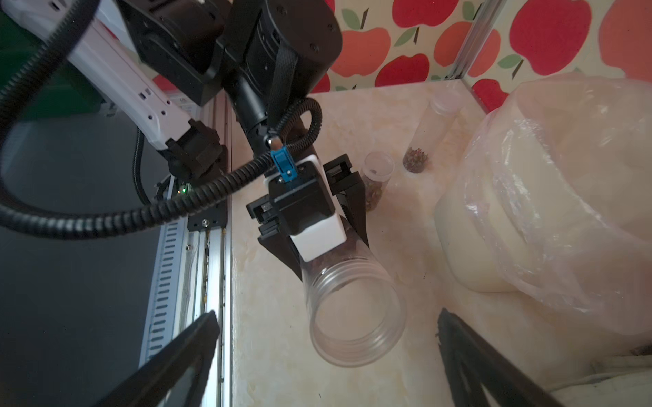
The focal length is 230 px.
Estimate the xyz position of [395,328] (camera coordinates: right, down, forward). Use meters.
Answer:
(0.047, 0.078, 0.158)

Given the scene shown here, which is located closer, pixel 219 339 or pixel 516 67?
pixel 219 339

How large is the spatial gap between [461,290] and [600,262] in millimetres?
241

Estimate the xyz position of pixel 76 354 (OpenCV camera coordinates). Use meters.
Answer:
(-0.379, 0.213, 0.360)

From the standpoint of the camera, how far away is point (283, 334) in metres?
0.38

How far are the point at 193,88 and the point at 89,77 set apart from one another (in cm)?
22.6

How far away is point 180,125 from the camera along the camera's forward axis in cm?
36.1

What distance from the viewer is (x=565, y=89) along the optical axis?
291mm

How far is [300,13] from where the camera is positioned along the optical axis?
0.14 metres

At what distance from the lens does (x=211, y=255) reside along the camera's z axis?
439mm

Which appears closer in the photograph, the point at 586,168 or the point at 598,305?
the point at 598,305

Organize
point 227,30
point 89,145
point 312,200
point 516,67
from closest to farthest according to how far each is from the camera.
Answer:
1. point 312,200
2. point 227,30
3. point 89,145
4. point 516,67

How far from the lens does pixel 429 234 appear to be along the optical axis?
18.73 inches

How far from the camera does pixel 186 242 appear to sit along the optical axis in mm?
447

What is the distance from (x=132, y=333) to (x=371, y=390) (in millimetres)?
383

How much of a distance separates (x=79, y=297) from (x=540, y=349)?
2.525 feet

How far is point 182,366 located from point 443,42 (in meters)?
0.88

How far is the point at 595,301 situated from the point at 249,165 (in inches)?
12.69

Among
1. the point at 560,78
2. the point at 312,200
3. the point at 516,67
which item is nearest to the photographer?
the point at 312,200

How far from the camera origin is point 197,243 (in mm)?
447

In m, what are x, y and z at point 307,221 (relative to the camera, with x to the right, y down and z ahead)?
(-0.010, 0.010, 0.134)

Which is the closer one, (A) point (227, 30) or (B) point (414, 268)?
(A) point (227, 30)

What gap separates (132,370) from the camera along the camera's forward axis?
13.93 inches
